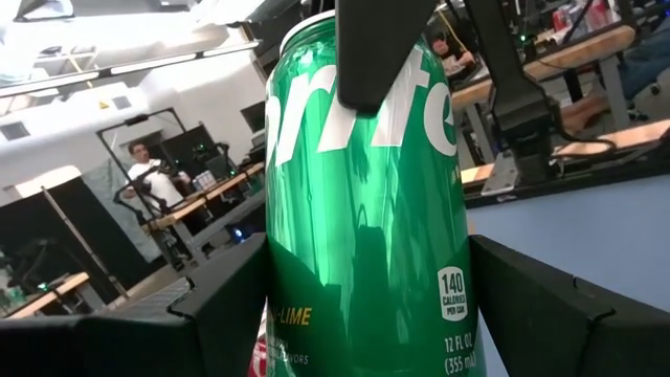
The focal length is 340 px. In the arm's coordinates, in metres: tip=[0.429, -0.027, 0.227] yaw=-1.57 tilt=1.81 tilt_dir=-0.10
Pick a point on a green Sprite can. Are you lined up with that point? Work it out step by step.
Green Sprite can: at (373, 307)
Where the gripper would land if it went straight down: (369, 250)
Offset right in the image ≈ -0.004 m
Offset up in the image ≈ -0.026 m
Image right, in the arm's axes = (cos(yaw), sin(yaw)) = (cos(-1.57), sin(-1.57)) = (0.001, -1.000)
Image up, in the arm's axes = (-sin(yaw), cos(yaw)) = (1.000, 0.001)
Move = offset right * image right + offset up * image up = -0.004 * (0.001, -1.000) + (-0.026) * (1.000, 0.001) = (-0.026, 0.004) m
New position = tip + move = (0.429, -0.027) + (-0.026, 0.004) = (0.403, -0.023) m
Distance to move = sqrt((-0.026)^2 + 0.004^2) = 0.026 m
Lined up (within 0.02 m)? 0.026 >= 0.02, so no
